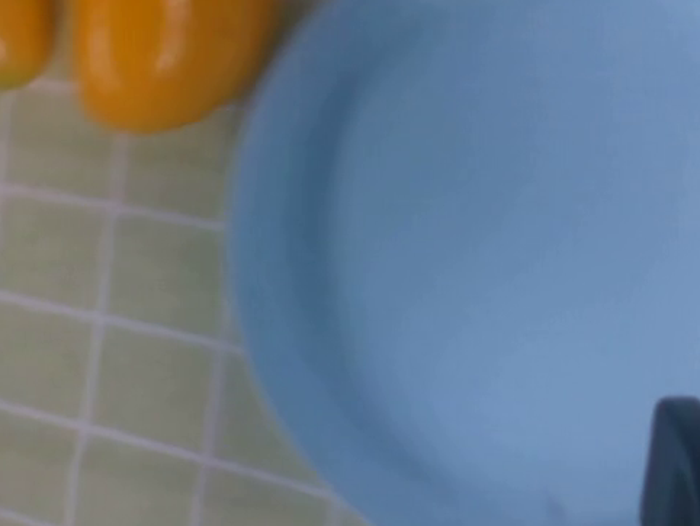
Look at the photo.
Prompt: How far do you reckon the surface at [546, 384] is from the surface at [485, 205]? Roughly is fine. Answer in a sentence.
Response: Taking depth into account, the surface at [546, 384] and the surface at [485, 205] are 6 cm apart.

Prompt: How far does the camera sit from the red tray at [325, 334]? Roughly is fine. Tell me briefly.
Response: I can't find the red tray in this picture.

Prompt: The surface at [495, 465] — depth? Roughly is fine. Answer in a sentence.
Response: By my estimate, the surface at [495, 465] is 28 cm from the camera.

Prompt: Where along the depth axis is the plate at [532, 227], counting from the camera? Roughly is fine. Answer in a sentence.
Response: The plate at [532, 227] appears at a camera distance of 28 cm.

